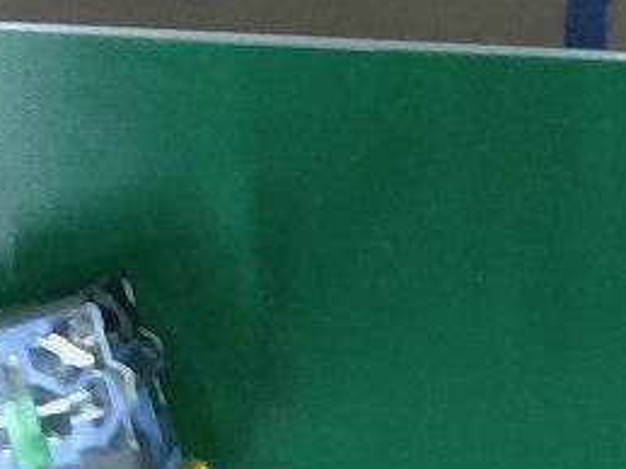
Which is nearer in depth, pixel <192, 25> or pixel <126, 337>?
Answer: pixel <126, 337>
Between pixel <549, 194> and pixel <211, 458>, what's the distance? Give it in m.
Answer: 0.075
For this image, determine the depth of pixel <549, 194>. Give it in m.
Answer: 0.194
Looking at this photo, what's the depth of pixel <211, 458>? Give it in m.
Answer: 0.201
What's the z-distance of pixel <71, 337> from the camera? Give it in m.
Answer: 0.184
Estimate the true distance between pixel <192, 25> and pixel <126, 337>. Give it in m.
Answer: 0.093
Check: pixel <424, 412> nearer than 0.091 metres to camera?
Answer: no
